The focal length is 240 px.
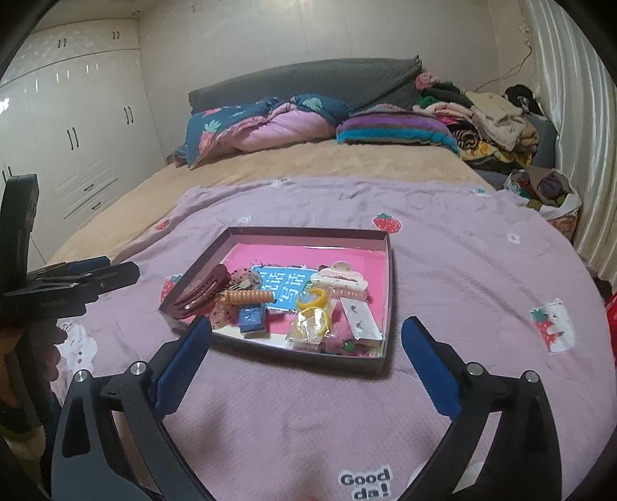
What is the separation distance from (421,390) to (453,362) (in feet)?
0.56

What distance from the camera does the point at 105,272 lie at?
0.13 metres

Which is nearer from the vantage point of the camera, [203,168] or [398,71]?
[203,168]

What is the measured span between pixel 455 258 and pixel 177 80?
2.94 m

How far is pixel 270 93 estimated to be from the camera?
1702 mm

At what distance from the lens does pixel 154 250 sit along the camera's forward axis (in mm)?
456

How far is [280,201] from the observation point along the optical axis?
57.9 centimetres

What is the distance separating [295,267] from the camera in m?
0.38

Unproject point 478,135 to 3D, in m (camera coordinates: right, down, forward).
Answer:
(1.129, -0.775, 1.097)

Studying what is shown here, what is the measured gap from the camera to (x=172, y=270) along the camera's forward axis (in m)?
0.41

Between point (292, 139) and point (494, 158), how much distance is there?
1.32m

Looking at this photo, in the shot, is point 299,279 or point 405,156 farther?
point 405,156

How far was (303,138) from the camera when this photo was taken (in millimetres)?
1213

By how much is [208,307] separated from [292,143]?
1152mm

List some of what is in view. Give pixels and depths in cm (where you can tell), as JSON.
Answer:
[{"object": "earring card", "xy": [361, 316], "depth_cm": 25.4}, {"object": "small blue case", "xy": [253, 316], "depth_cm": 27.6}, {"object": "orange spiral hair tie", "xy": [247, 297]}, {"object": "maroon hair clip", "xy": [197, 291], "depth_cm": 30.8}, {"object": "shallow cardboard box", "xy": [309, 231], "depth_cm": 41.1}]

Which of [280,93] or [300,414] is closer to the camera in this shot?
[300,414]

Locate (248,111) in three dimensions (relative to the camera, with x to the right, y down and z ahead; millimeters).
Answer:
(-335, -820, 1166)

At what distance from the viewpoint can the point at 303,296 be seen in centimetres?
29.2
